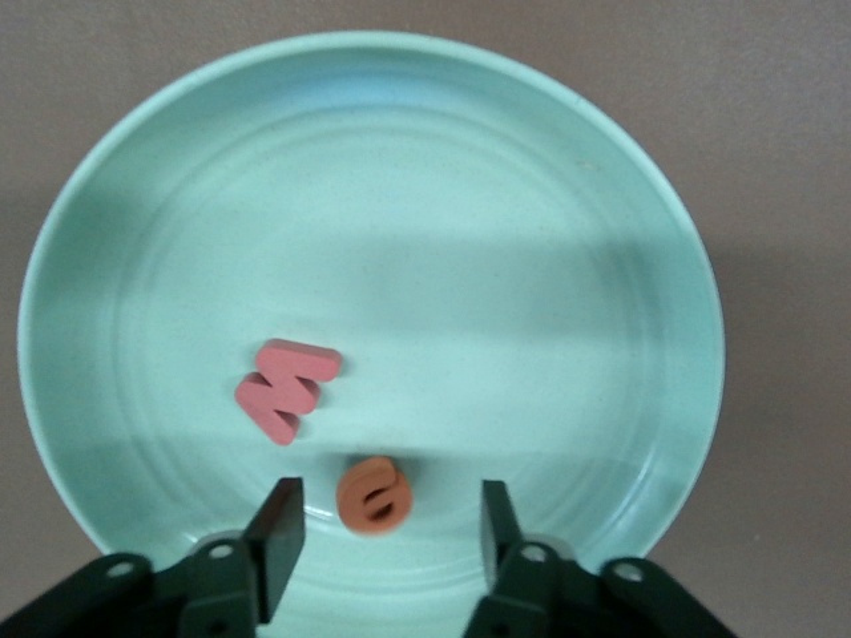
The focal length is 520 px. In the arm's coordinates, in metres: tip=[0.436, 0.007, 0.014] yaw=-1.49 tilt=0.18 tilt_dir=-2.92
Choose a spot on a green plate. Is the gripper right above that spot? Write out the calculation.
Green plate: pixel (406, 202)
Going straight down, the gripper lands at: (395, 489)
Gap right in the picture ≈ 0.006 m
Gap up in the picture ≈ 0.094 m
Picture right, in the arm's axes = (cos(yaw), sin(yaw)) = (cos(-1.49), sin(-1.49)) = (0.081, -0.997)
Picture up, in the arm's axes = (-sin(yaw), cos(yaw)) = (0.997, 0.081)
Move = gap right · picture right + gap up · picture up = 0.006 · (0.081, -0.997) + 0.094 · (0.997, 0.081) = (0.094, 0.002) m
New position = tip + move = (0.436, 0.007) + (0.094, 0.002) = (0.530, 0.009) m
Length of the move = √(0.094² + 0.002²) = 0.094 m
Lined up (within 0.02 m)? 0.094 ≥ 0.02, so no
